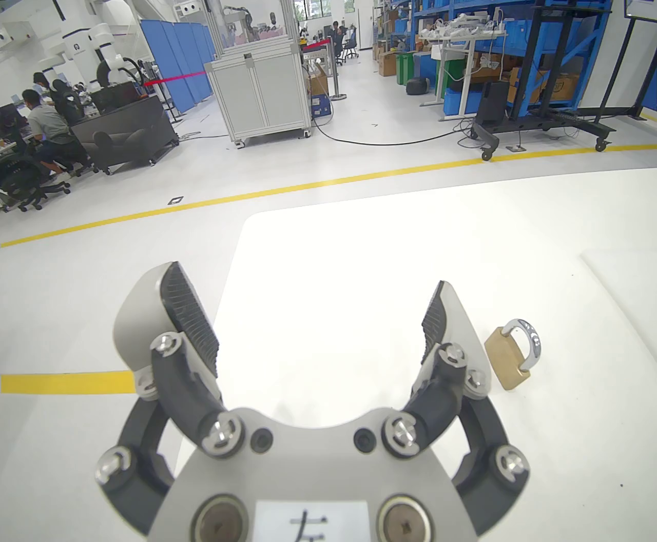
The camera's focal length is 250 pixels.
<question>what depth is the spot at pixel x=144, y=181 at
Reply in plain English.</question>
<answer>The camera is separated from the spot at pixel x=144, y=181 by 270 centimetres.</answer>
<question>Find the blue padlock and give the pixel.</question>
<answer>I'd need a view that shows the blue padlock, and this one doesn't.</answer>
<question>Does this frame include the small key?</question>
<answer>no</answer>
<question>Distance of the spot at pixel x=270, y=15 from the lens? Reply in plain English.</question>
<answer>Seen from the camera, the spot at pixel x=270, y=15 lies at a depth of 244 centimetres.</answer>
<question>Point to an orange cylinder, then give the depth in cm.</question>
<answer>I don't see any orange cylinder in this image.</answer>
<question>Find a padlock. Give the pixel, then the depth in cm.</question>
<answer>x=508, y=359, 20 centimetres</answer>
